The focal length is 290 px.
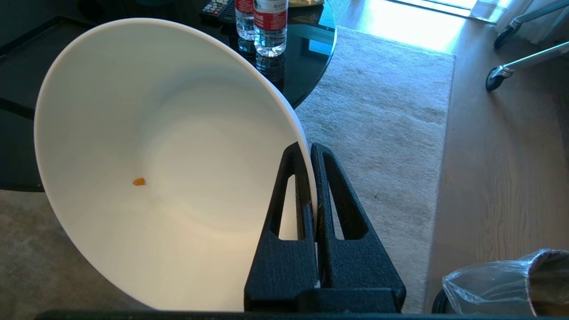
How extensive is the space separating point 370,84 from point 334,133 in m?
0.34

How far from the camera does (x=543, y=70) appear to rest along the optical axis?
1359 millimetres

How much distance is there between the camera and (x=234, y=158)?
0.552ft

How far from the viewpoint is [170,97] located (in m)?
0.15

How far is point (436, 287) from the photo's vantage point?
2.484ft

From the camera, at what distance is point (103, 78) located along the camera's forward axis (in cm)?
13.0

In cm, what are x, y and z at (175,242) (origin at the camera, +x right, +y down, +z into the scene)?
(-6.6, 5.0, 17.1)

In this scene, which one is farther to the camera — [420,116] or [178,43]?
[420,116]

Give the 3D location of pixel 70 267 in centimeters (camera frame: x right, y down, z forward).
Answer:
(-56.2, 28.5, 74.3)

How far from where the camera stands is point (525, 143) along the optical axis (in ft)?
3.56

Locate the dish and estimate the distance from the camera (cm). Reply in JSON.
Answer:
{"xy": [146, 147], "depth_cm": 16.9}

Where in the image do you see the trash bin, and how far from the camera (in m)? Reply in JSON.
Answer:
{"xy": [506, 284], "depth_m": 0.485}

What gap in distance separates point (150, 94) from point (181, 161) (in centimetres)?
4.4

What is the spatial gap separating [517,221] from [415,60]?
2.666 feet

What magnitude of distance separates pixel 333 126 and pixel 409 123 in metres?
0.30

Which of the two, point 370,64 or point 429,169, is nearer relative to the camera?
point 429,169

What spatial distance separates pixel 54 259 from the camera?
0.75 m

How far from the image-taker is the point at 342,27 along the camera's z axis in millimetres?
1480

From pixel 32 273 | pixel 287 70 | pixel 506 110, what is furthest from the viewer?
pixel 506 110
